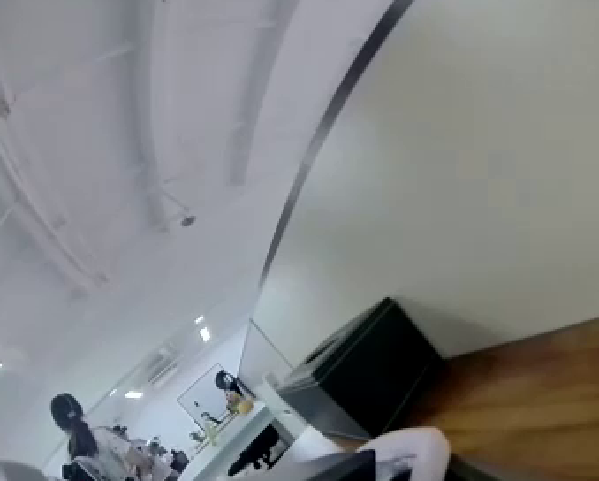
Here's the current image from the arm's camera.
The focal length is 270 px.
**Question:** Give me the direct distance from the spot at pixel (488,96) to the spot at pixel (474,361). Give it in inches. Format: JSON
**Answer:** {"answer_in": 8.6}

**Question:** Let me know whether the spot at pixel (538,138) is farther from the camera than 2 inches. Format: JSON
**Answer:** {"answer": true}

**Question:** Which is the more distant of the spot at pixel (474,361) and the spot at pixel (287,303)? Format: JSON
**Answer:** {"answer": "spot at pixel (287,303)"}

**Question:** What's the range from the camera to the spot at pixel (543,473) in inches? Format: JSON
**Answer:** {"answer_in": 2.2}

**Question:** Which of the spot at pixel (410,206) and the spot at pixel (493,209) is the camera farther from? Format: JSON
**Answer:** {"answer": "spot at pixel (410,206)"}

**Question:** What's the depth of the spot at pixel (488,96) in this frame in inches? Format: JSON
**Answer:** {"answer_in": 5.3}

**Question:** Q: distance between the spot at pixel (538,138) and the spot at pixel (543,473) in inches? Format: JSON
**Answer:** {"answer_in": 7.4}

